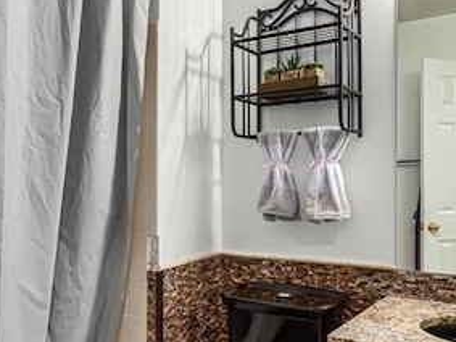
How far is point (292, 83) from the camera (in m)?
1.980
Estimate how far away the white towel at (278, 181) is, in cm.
207.6
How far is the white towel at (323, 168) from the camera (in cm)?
197.6
